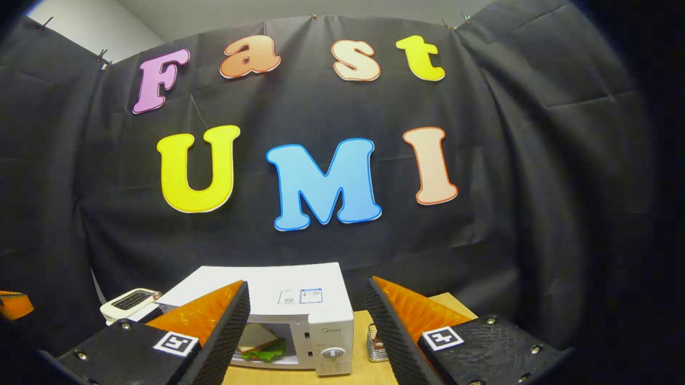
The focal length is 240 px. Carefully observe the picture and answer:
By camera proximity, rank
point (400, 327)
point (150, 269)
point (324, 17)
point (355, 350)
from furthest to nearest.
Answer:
1. point (324, 17)
2. point (150, 269)
3. point (355, 350)
4. point (400, 327)

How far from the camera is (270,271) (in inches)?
22.43

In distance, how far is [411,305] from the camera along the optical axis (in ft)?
0.373

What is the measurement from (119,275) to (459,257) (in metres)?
1.275

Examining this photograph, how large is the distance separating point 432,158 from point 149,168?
39.38 inches

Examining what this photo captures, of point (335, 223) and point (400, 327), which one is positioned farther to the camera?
point (335, 223)

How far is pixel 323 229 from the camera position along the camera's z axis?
720 millimetres

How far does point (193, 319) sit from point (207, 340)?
0.022 metres

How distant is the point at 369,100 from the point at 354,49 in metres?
0.275

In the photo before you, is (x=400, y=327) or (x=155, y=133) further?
(x=155, y=133)

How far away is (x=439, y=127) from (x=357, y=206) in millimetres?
456

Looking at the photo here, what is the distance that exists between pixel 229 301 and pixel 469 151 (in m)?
0.910

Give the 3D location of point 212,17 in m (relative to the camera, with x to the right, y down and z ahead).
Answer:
(-1.075, -1.829, 1.286)

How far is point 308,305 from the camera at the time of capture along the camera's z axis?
394mm

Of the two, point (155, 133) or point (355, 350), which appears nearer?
point (355, 350)

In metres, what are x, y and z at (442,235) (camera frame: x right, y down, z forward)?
(0.357, 0.170, 0.766)

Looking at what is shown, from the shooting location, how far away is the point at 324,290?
0.462m

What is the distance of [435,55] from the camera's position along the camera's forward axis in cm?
81.2

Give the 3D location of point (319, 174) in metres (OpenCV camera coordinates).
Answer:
(-0.071, -0.063, 0.722)

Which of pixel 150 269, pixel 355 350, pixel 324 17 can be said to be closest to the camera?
pixel 355 350

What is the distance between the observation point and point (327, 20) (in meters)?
0.759

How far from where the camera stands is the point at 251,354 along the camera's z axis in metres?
0.404

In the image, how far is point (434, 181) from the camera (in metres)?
0.773
